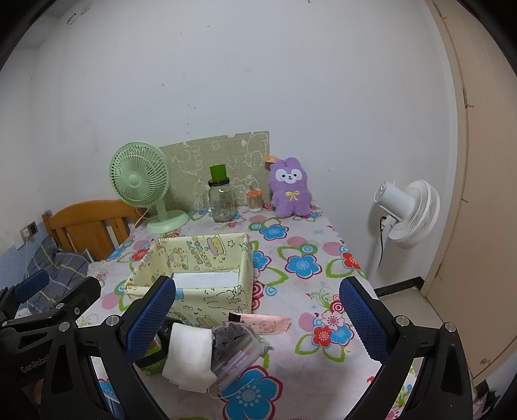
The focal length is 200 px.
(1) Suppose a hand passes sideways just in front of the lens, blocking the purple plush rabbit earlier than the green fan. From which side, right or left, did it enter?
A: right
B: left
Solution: A
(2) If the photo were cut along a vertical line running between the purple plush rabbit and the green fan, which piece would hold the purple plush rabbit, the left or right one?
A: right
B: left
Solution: A
